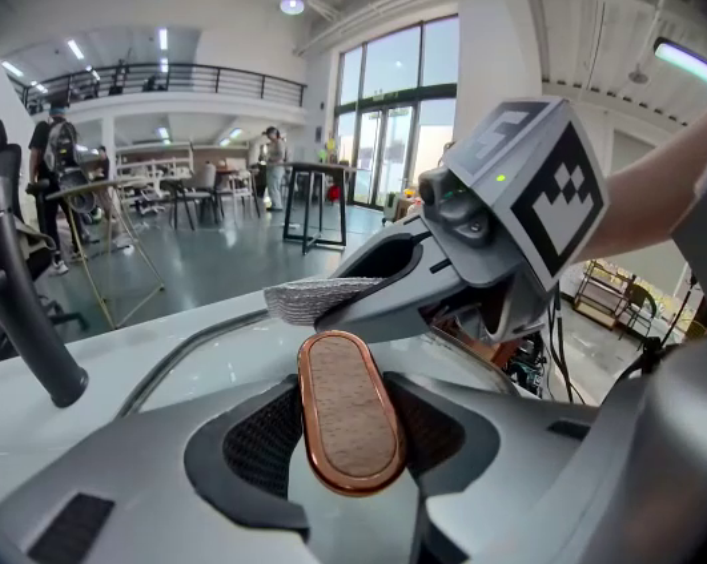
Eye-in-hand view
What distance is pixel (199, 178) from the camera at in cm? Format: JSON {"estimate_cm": 176.3}
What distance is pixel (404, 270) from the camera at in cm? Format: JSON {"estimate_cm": 12.0}
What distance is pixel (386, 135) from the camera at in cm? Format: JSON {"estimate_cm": 380.9}
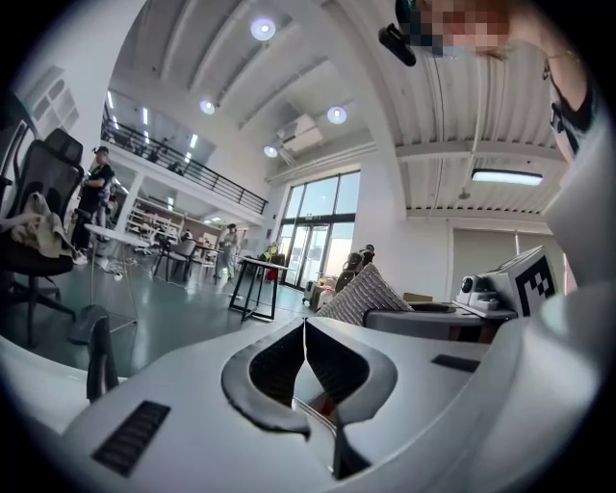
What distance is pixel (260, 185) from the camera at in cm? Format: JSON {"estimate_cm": 673.0}
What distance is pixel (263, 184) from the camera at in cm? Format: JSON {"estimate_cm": 683.7}
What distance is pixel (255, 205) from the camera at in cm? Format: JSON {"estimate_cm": 668.0}
